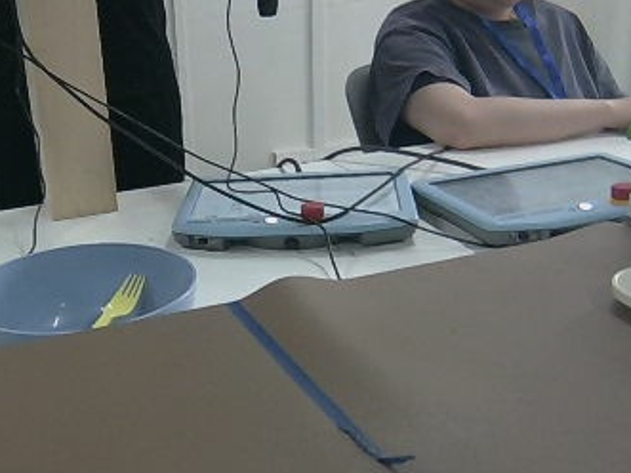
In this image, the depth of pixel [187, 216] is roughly 109.5 centimetres.
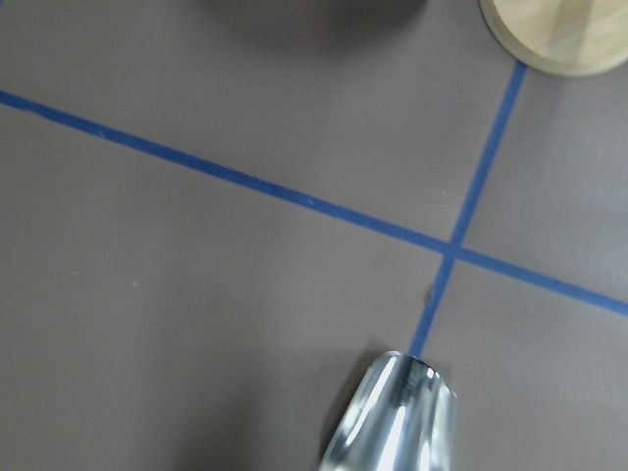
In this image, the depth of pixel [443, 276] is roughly 35.9 centimetres.
